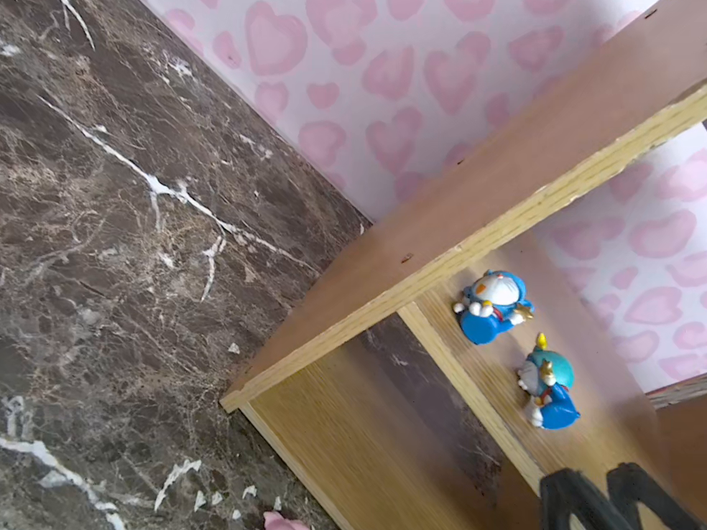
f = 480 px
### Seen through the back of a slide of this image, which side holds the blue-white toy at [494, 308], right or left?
Left.

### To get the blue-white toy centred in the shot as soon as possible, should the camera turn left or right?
Right.

